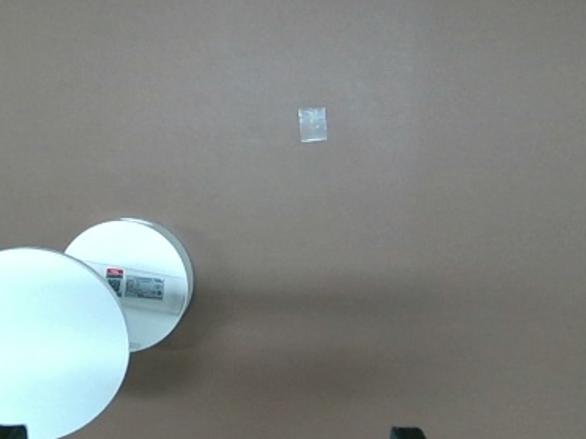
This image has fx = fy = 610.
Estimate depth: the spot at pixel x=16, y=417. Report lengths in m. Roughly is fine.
The distance from the camera to the spot at pixel x=16, y=417 is 0.35 m.
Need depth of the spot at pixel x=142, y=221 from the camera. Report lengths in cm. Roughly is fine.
Measured from the camera, the spot at pixel x=142, y=221 is 55 cm away.
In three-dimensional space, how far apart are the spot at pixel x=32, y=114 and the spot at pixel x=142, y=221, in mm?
The spot at pixel x=32, y=114 and the spot at pixel x=142, y=221 sit about 143 mm from each other.
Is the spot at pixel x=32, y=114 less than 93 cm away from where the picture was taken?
yes
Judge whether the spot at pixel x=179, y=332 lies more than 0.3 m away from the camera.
yes
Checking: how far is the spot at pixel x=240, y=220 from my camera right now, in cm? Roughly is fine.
Relative to the camera, the spot at pixel x=240, y=220 sits at a depth of 56 cm.
